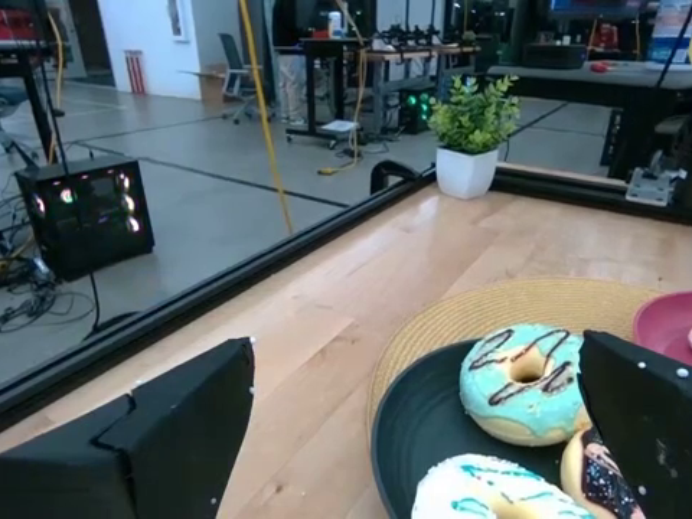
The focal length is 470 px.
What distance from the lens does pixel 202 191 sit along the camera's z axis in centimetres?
352.0

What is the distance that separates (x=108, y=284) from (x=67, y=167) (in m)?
0.632

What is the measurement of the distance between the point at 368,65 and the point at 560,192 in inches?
175.54

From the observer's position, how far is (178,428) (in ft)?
0.238

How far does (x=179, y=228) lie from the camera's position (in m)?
2.890

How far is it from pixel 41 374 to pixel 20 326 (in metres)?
1.997

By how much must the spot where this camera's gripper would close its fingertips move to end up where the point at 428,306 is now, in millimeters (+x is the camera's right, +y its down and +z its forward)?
(59, 22, 307)

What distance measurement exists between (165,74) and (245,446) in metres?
6.567

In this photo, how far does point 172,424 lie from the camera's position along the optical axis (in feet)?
0.233

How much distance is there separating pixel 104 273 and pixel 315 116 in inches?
132.49

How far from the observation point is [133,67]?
605.3 cm

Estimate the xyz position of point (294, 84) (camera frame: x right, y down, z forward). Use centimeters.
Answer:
(-53.5, -184.7, 497.5)

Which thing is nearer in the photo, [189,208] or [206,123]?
[189,208]

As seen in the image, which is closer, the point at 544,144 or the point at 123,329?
the point at 123,329

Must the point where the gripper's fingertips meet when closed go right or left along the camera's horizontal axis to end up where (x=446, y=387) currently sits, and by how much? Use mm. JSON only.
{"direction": "right", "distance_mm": 49}

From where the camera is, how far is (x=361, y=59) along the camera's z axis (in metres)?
4.130

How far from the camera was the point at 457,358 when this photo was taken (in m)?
0.308

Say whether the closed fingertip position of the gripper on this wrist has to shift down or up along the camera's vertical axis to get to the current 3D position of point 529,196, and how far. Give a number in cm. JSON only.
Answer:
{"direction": "up", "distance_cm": 11.4}

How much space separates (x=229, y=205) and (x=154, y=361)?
118.69 inches

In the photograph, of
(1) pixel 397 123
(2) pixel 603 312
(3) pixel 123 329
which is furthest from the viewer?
(1) pixel 397 123

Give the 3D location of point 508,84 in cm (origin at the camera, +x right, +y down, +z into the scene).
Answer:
(21.9, -23.7, 62.1)

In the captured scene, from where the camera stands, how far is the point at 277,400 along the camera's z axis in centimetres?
31.3

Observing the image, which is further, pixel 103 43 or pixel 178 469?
pixel 103 43

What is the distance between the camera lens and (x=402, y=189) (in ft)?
2.227

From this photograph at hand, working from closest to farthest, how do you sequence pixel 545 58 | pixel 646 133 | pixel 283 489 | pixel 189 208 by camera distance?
1. pixel 283 489
2. pixel 646 133
3. pixel 545 58
4. pixel 189 208

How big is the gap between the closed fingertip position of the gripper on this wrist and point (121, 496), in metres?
0.067

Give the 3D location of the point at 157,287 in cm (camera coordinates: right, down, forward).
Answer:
(-88.3, 13.3, 223.9)
